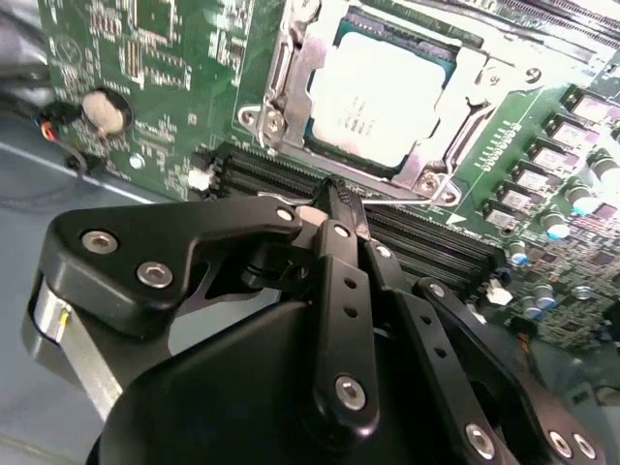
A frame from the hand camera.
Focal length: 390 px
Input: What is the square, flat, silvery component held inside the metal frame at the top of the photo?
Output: A computer processor
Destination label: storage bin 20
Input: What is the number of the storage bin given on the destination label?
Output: The destination label specifies storage bin 20.
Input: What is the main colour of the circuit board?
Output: Green
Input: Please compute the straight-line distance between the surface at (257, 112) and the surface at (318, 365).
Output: The direct distance between the surface at (257, 112) and the surface at (318, 365) works out to 12.5 cm.
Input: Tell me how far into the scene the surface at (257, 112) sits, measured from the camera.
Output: The estimated depth of the surface at (257, 112) from the camera is 16.5 cm.
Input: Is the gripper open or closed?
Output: Closed, or nearly closed
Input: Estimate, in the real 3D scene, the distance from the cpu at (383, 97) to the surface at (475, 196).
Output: The 3D distance between the cpu at (383, 97) and the surface at (475, 196) comes to 6.2 cm.
